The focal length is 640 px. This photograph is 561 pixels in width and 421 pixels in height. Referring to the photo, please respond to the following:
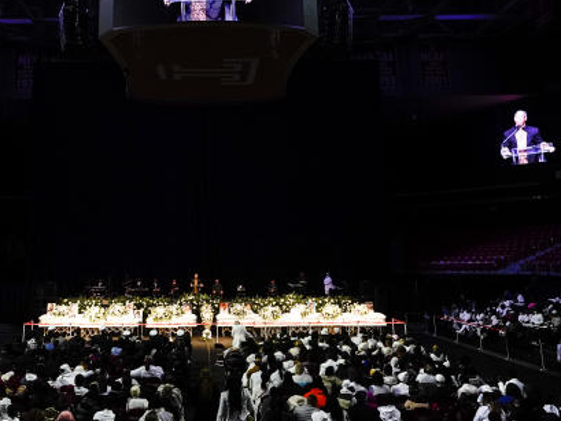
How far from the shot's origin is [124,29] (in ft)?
37.2

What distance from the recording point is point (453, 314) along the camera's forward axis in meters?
26.0

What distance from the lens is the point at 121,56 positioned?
13762 millimetres

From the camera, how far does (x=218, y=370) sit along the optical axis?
16.0 m

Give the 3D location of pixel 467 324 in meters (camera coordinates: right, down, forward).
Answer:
(6.05, 3.66, 22.89)

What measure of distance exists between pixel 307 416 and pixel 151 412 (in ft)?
6.34

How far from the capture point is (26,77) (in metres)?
26.6

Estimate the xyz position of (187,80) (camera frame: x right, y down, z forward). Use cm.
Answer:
(-258, -358, 1714)

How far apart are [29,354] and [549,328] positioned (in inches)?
547

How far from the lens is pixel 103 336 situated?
15011mm

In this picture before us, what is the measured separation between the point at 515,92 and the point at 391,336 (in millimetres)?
13486

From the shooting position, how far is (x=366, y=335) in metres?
18.5

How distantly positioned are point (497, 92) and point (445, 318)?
9.96 m

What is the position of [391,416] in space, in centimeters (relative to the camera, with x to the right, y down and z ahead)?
(141, 267, 912)

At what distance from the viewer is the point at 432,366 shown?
11587 mm

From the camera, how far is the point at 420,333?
84.4ft
